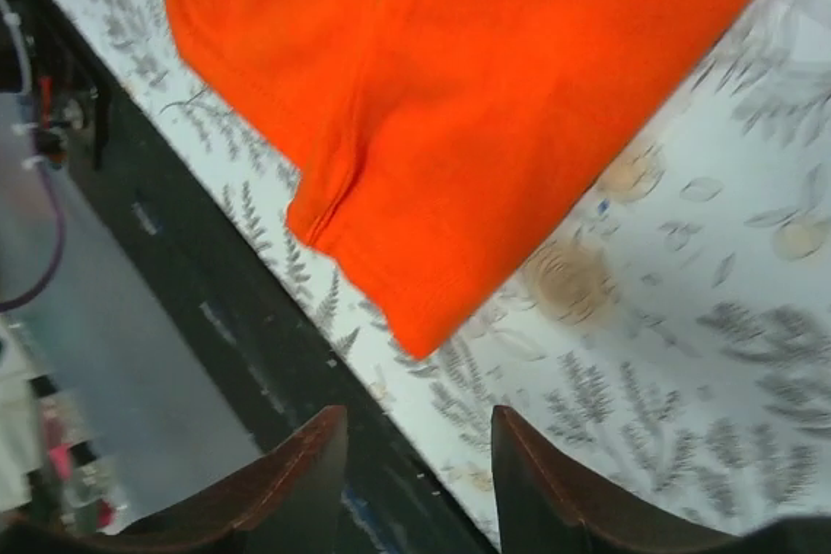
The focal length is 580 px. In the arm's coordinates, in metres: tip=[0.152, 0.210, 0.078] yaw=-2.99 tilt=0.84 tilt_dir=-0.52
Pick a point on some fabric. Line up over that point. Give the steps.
Fabric: at (446, 120)
Going straight down, the gripper lands at: (546, 345)
Error right in the picture ≈ -0.027 m
Error up in the picture ≈ 0.072 m
Picture right, in the arm's axes = (cos(yaw), sin(yaw)) = (cos(-2.99), sin(-2.99)) = (-0.989, -0.151)
Picture up, in the arm's axes = (-sin(yaw), cos(yaw)) = (0.151, -0.989)
Move = error right × picture right + error up × picture up = -0.027 × (-0.989, -0.151) + 0.072 × (0.151, -0.989) = (0.038, -0.067) m
New position = tip + move = (0.152, 0.210) + (0.038, -0.067) = (0.190, 0.143) m
Distance to move = √(0.038² + (-0.067)²) = 0.077 m
Lined up before moving (within 0.02 m)? 0.077 ≥ 0.02, so no
